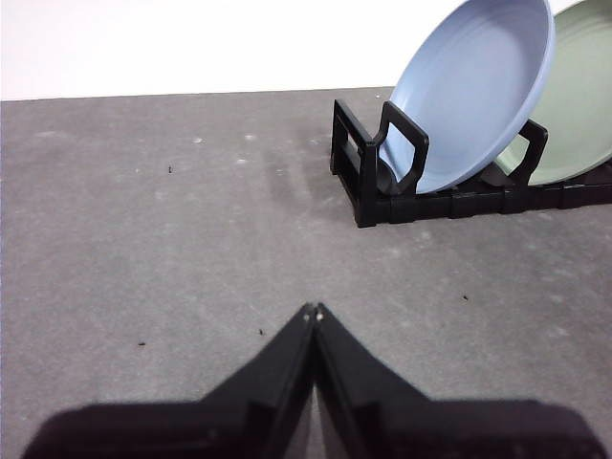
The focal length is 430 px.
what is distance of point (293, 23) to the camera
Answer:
About 66.6cm.
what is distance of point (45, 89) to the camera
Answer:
About 64.1cm.
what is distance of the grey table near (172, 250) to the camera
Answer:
About 34.4cm.
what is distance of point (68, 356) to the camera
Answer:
About 25.7cm.
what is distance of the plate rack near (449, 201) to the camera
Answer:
About 38.7cm.
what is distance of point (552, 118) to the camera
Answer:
About 43.2cm.
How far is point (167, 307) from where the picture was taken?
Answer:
About 29.1cm.
